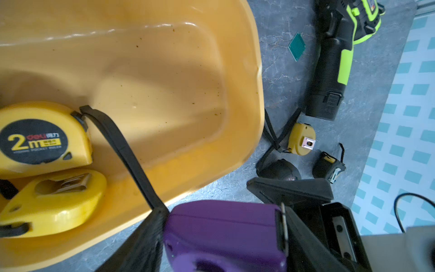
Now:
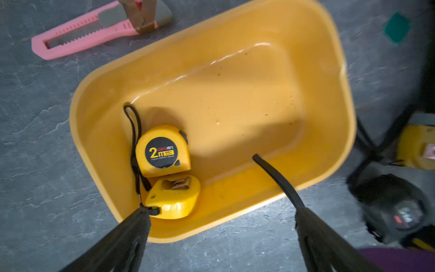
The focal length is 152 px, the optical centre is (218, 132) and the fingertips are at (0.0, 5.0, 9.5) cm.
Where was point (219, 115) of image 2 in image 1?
[136, 98]
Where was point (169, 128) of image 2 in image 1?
[52, 107]
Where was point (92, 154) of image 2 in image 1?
out of view
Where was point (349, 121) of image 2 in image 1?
[260, 117]
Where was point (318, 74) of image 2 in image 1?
[241, 70]
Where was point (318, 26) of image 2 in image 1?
[243, 22]
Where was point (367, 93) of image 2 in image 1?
[275, 95]
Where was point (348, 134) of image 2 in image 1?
[258, 128]
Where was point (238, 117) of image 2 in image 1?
[162, 102]
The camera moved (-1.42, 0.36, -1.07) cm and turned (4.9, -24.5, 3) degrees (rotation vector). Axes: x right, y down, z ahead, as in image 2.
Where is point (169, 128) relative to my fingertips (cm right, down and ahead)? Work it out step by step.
In image 1: (52, 107)
Lens distortion: small
Without the rotation = (52, 107) rotated by (-4.9, 24.5, -3) degrees = (154, 130)
Shift in x = 154 - 169 = -15 px
Pixels from centre = 154 - 218 = -64 px
Depth = (focal length * move right - pixels from centre * move ahead) / shift = (152 * (-1.42) - (-64) * (-1.07)) / (-15) = (-215.84 - 68.48) / (-15) = -284.32 / (-15) = 19.0 cm
Right of the camera = (x - centre x) * depth / focal length = (169 - 218) * 19.0 / 152 = -6.1 cm
Down from the camera = (y - centre y) * depth / focal length = (128 - 132) * 19.0 / 152 = -0.5 cm
Offset = (right, down, depth) - fingertips = (-6.1, -0.5, 19.0) - (0.0, 5.0, 9.5) = (-6.1, -5.5, 9.5) cm
Would the fingertips close on that exact spot? no
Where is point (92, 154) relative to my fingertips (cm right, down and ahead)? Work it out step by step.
In image 1: out of view, so can't triangulate
Depth by eye ~ 13.8 cm
Right of the camera ~ -11.5 cm
Down from the camera ~ 1.8 cm
Offset = (right, down, depth) - fingertips = (-11.5, 1.8, 13.8) - (0.0, 5.0, 9.5) = (-11.5, -3.2, 4.3) cm
Would the fingertips close on that exact spot? no
